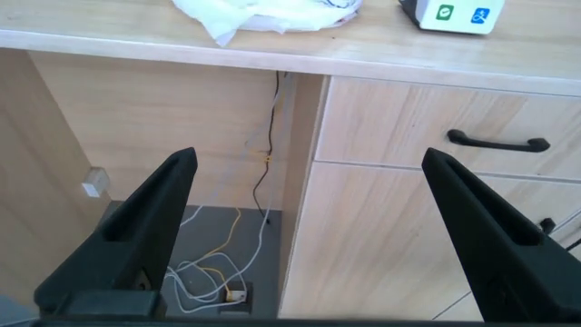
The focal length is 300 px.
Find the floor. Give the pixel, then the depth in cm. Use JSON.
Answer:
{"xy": [238, 246], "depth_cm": 122.5}

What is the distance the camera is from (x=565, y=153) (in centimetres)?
39.2

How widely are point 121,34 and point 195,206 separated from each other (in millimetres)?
1082

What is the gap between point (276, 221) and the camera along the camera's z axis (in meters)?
1.30

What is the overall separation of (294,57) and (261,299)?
1.00 m

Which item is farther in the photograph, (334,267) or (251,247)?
(251,247)

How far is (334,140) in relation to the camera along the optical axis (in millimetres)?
384

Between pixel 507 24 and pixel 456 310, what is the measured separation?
68.9 centimetres

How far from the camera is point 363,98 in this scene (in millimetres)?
337

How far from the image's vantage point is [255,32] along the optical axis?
13.20 inches

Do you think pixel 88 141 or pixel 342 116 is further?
pixel 88 141

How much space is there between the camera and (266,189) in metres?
1.24

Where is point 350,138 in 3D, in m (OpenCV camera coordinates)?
(0.073, -0.038, 0.381)

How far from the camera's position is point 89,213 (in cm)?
116.8

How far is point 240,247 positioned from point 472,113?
1037 mm

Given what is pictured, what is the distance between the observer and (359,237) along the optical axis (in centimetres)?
55.8

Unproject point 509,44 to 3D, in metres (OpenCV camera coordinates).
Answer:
(0.274, -0.158, 0.385)

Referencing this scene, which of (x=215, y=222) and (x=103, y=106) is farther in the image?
(x=215, y=222)
